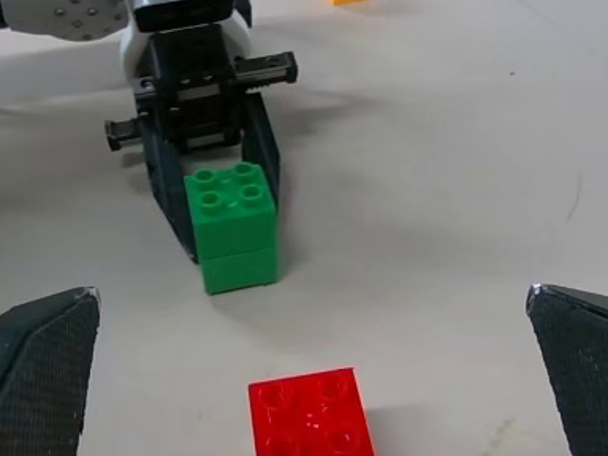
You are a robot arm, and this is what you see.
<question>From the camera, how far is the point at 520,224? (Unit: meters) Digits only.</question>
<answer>0.272</answer>
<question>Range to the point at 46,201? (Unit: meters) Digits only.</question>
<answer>0.297</answer>
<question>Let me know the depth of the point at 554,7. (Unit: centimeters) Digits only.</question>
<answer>40.8</answer>
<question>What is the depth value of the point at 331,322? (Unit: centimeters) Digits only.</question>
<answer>23.8</answer>
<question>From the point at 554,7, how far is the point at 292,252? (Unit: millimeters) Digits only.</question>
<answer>264</answer>
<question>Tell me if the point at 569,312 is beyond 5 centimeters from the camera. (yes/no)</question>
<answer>Yes.</answer>
